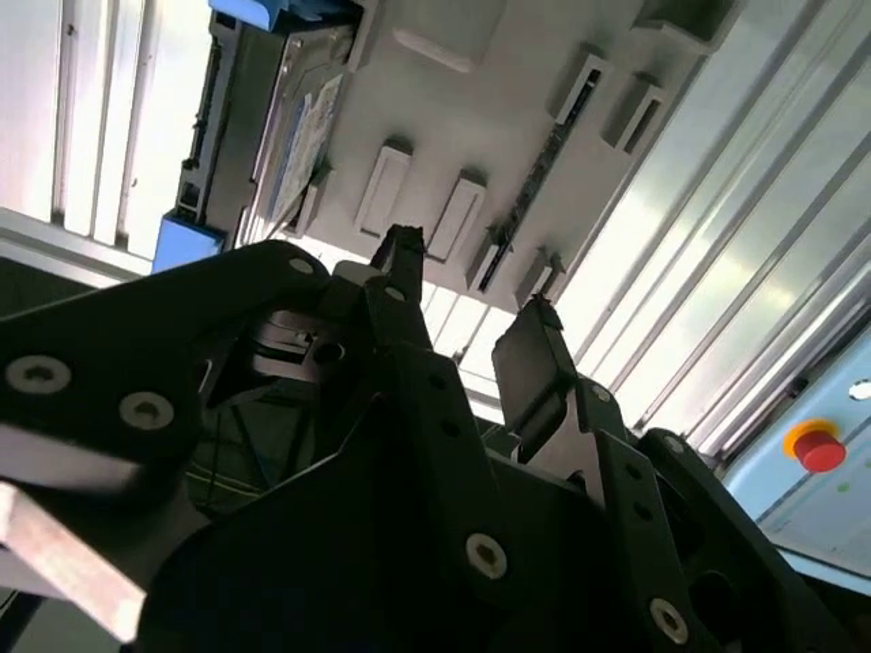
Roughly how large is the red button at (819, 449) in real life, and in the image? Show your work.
True size ≈ 2.7 cm
Opposite edges: (803, 466), (832, 437)
Apparent size = √((832 - 803)² + (466 - 437)²) = 41 px
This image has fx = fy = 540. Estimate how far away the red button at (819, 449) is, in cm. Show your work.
Depth = focal length · true size / apparent size = 540 · 2.7 / 41 = 35.6 cm
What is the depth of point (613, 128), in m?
0.297
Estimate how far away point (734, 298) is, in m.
0.367
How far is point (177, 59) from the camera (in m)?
0.294
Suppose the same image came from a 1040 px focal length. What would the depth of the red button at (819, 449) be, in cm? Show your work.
Depth = focal length · true size / apparent size = 1040 · 2.7 / 41 = 68.5 cm
